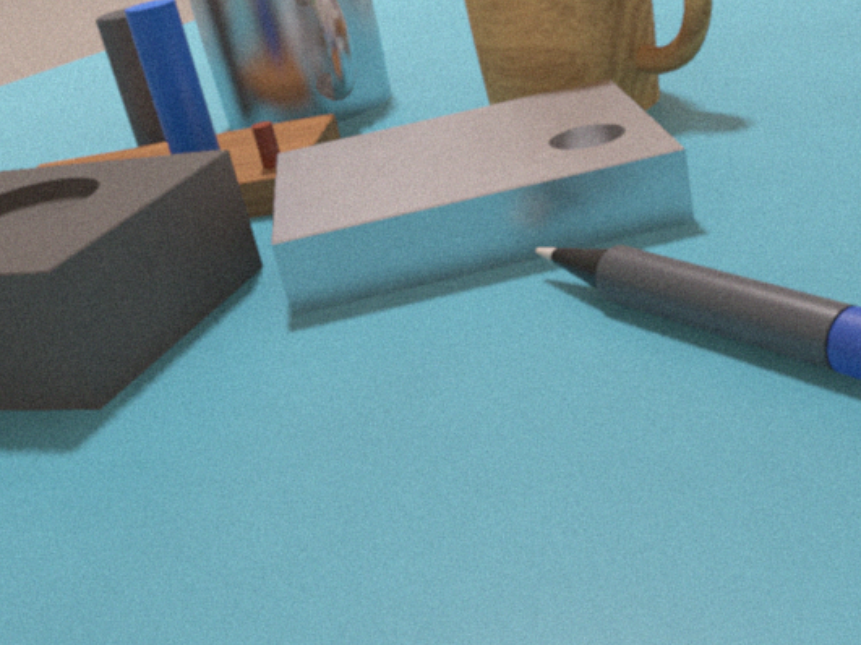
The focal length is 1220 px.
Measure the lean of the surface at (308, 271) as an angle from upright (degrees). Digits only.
0
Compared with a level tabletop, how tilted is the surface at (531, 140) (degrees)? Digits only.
0
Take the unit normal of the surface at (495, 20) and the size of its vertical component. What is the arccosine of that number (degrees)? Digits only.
88
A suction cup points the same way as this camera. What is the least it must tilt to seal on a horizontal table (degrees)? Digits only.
66
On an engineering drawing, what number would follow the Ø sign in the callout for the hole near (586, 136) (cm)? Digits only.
2
